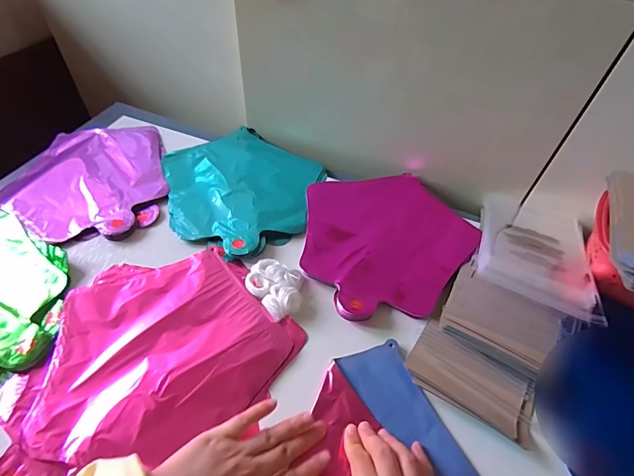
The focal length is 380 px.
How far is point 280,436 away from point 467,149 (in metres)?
0.57

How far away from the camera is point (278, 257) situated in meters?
0.47

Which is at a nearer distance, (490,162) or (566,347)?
(566,347)

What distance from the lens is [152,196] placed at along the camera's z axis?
53.0 centimetres

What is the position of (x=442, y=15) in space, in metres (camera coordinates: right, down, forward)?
(0.220, -0.388, 0.661)

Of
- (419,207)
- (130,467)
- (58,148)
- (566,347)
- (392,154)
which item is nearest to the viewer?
(130,467)

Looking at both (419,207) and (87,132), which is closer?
(419,207)

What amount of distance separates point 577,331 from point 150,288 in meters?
0.48

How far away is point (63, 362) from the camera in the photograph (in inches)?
14.71

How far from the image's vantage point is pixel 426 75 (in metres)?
0.69

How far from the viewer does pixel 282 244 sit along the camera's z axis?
492 millimetres

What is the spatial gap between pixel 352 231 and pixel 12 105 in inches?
37.33

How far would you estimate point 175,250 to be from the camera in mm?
477

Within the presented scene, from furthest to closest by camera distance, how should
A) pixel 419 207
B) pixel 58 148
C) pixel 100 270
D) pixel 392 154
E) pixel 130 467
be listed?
pixel 392 154 → pixel 58 148 → pixel 419 207 → pixel 100 270 → pixel 130 467

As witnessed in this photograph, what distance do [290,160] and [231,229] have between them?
7.11 inches

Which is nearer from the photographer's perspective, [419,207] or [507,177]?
[419,207]

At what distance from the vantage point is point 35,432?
32.8 centimetres

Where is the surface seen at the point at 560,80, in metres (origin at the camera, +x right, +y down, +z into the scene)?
(0.376, -0.243, 0.586)

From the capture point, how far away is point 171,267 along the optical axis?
45.4cm

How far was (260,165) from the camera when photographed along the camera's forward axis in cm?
59.3

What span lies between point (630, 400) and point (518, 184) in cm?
35.3

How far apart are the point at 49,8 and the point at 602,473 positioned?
1123 mm

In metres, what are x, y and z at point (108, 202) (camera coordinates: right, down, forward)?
(-0.281, -0.048, 0.512)
